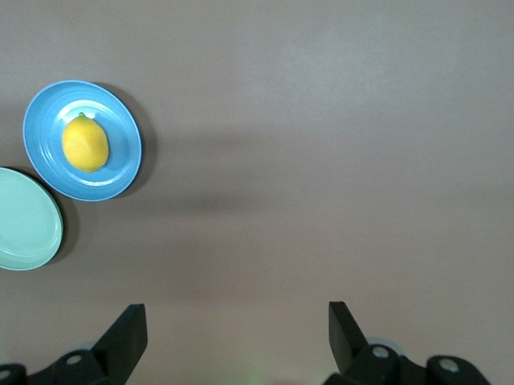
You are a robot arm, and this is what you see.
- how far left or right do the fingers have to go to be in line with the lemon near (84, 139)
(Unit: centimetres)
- 25.1 centimetres to the left, more or less.
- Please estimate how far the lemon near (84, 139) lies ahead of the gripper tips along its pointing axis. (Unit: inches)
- The lemon near (84, 139): 12.7 inches.
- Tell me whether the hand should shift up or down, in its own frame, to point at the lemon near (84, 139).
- Move the gripper up.
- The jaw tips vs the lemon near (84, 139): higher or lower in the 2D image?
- In the 2D image, the jaw tips appear lower than the lemon near (84, 139).
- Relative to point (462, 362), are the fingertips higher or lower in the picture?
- The fingertips are higher in the picture.
